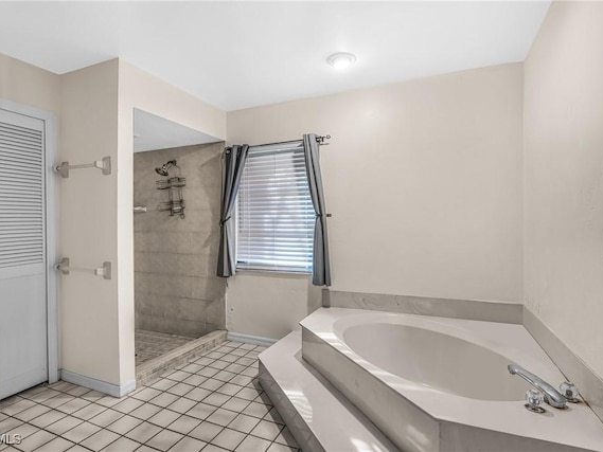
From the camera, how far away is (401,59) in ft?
7.94

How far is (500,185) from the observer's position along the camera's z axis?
8.25 feet

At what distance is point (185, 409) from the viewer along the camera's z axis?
83.6 inches

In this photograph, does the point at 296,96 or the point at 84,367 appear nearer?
the point at 84,367

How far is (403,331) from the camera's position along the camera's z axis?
8.27ft

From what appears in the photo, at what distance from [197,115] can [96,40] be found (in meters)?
1.03

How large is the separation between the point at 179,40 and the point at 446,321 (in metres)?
2.63

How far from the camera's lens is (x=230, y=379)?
8.35ft

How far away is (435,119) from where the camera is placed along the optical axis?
2.67 meters

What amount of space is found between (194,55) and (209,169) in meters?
1.34

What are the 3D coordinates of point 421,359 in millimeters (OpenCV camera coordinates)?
(824, 923, 2422)

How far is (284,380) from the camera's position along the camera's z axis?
2183mm

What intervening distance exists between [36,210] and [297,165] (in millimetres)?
2039

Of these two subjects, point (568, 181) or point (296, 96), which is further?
point (296, 96)

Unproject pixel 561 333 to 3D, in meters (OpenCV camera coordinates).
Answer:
(1.28, 0.53, 1.76)

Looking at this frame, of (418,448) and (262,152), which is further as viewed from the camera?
(262,152)

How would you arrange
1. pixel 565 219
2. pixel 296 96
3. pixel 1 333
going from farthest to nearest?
pixel 296 96
pixel 1 333
pixel 565 219

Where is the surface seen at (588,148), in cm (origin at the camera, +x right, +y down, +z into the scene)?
(118, -32, 147)

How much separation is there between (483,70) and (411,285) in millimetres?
1663

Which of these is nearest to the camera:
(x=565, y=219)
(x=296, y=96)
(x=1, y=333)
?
(x=565, y=219)

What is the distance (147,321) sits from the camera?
384 centimetres

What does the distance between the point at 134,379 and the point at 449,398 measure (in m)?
2.04

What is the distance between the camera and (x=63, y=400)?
221cm
